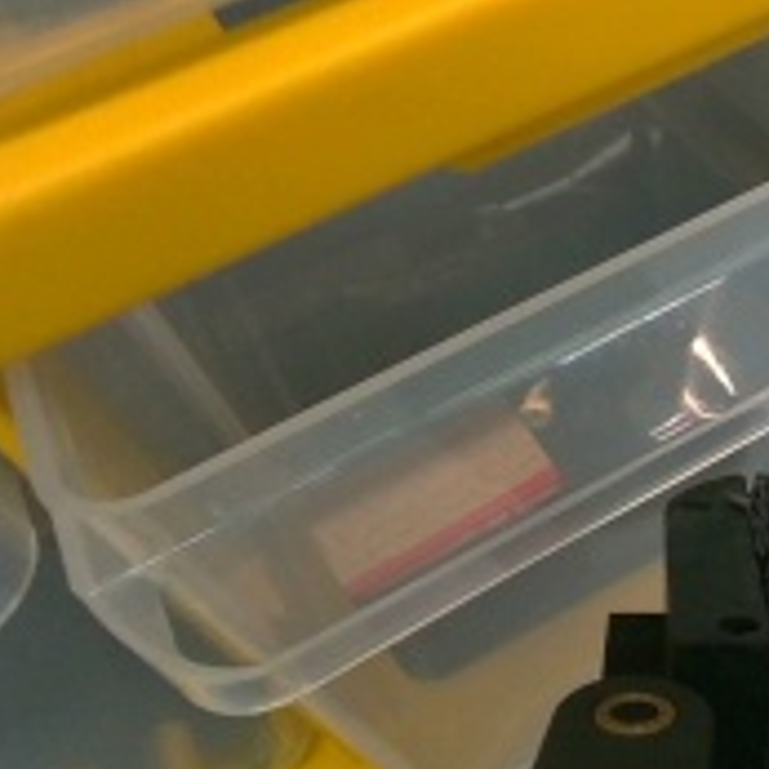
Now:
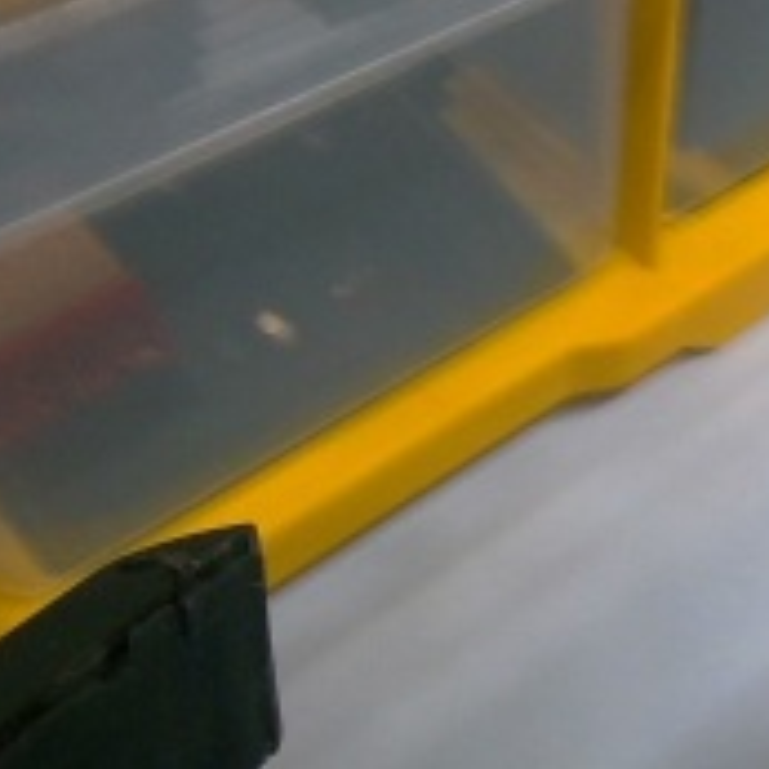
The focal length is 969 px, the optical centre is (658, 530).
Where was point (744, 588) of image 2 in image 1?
out of view
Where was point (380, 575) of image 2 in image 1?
hidden
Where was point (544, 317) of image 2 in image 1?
out of view
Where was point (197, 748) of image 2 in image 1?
on the gripper
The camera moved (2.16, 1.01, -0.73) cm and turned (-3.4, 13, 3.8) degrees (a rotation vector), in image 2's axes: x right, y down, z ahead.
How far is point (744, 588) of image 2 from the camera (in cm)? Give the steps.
Same point in image 1: out of view, so can't triangulate
Depth by eye ≈ 17.6 cm
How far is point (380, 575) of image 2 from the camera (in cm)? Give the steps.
Same point in image 1: hidden, so can't triangulate
Depth by eye ≈ 17.2 cm
